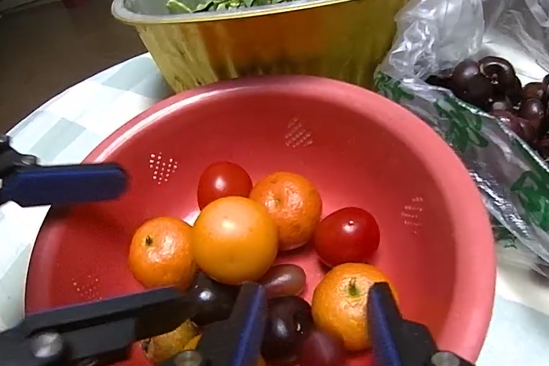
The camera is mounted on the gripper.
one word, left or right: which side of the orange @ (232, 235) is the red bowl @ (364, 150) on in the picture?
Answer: Right.
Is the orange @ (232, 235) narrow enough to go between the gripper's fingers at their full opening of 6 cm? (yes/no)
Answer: Yes.
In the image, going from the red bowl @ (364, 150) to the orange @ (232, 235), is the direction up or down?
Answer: Down.
